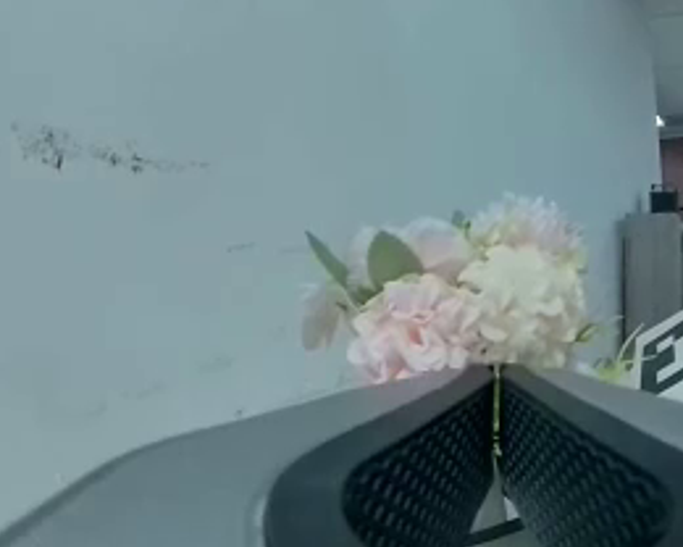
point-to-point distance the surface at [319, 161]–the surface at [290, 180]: 3 centimetres
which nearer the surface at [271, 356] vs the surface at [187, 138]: the surface at [187, 138]
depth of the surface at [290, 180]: 27 centimetres
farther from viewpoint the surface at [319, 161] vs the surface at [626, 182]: the surface at [626, 182]
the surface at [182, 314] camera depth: 24 centimetres
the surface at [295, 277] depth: 28 centimetres
